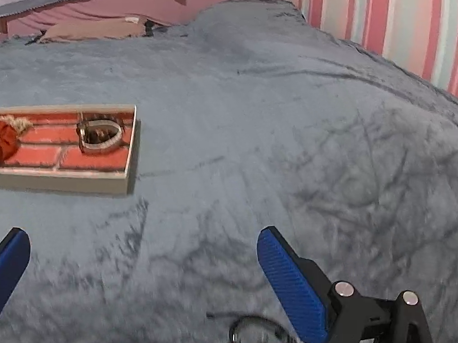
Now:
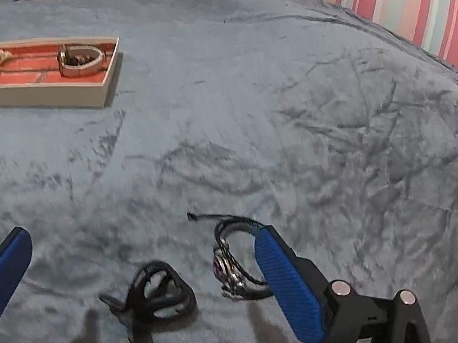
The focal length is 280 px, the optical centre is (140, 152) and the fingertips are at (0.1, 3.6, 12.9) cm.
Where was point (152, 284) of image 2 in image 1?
out of view
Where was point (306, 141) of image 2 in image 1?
[317, 226]
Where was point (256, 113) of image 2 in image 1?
[271, 197]
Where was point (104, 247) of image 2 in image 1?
out of view
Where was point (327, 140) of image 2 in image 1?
[337, 223]
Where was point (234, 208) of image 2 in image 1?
[247, 304]
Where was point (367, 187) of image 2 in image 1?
[370, 267]
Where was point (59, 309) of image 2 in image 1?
out of view
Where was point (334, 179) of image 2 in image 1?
[341, 263]
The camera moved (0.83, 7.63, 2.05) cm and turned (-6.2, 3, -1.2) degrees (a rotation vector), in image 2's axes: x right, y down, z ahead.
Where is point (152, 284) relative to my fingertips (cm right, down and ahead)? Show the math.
In image 1: out of view, so can't triangulate
Depth ≈ 16.7 cm
Right of the camera ≈ 0.8 cm
Down from the camera ≈ 8.5 cm
Offset = (right, down, depth) − fingertips = (0.8, 8.5, 16.7) − (0.1, 3.6, 12.9) = (0.7, 4.9, 3.8) cm
Between the fingers? no
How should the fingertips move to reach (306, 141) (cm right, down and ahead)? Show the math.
In image 1: (317, 226)
Lens distortion: too large to triangulate
Depth ≈ 28.5 cm
Right of the camera ≈ 19.4 cm
Down from the camera ≈ -1.3 cm
Offset = (right, down, depth) − fingertips = (19.4, -1.3, 28.5) − (0.1, 3.6, 12.9) = (19.3, -4.9, 15.6) cm
Between the fingers? no
